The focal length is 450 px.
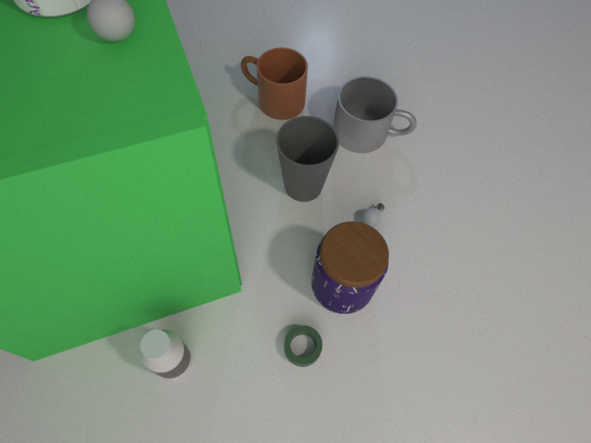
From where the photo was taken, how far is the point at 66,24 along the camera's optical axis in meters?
0.340

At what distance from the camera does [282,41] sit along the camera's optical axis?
822mm

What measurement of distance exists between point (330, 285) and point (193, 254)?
0.160 metres

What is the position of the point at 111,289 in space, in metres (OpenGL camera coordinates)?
(-0.186, -0.068, -0.460)

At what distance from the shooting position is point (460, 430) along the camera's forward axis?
536 mm

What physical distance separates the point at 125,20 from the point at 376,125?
0.413 metres

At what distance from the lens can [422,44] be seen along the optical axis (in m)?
0.831

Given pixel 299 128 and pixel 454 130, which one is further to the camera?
pixel 454 130

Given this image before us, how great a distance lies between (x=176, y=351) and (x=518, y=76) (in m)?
0.725

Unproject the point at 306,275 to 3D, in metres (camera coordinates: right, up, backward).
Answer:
(0.016, -0.073, -0.618)

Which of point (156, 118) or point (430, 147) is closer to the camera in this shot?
point (156, 118)

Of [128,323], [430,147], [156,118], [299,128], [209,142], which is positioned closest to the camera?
[156,118]

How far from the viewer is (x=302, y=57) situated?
69.7 centimetres

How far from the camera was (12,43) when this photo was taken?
0.330m

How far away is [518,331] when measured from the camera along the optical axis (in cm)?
59.3

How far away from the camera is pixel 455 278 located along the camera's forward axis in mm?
624

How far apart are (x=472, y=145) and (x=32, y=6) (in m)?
0.621
